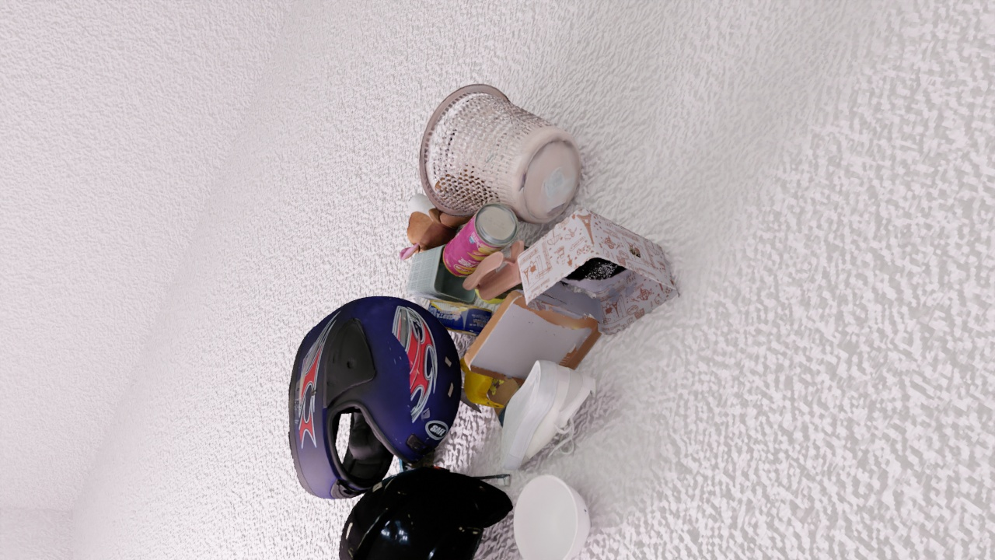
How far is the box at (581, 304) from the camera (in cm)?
96.3
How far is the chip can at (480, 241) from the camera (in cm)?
114.7
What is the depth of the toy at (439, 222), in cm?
133.7
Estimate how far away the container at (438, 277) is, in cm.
129.9
